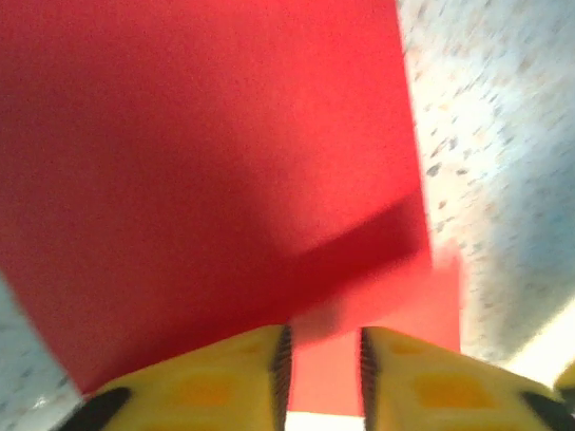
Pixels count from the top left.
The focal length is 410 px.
Seen from the wrist camera, the red paper sheet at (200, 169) is offset from the fingertips by 3 centimeters left.
Aligning the fingers with the red paper sheet, as seen in the wrist camera, takes a vertical move of 4 centimeters up.
